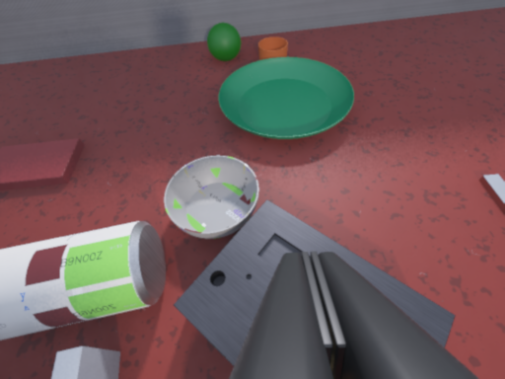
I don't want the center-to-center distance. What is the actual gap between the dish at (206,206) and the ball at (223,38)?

About 9.3 in.

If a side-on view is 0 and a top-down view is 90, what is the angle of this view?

About 54 deg.

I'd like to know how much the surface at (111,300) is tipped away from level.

About 64 deg.

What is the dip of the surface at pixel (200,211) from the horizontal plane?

About 0 deg.

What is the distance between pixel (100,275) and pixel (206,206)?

About 4.6 in.

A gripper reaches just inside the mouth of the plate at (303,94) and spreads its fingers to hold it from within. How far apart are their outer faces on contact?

About 7.0 in.

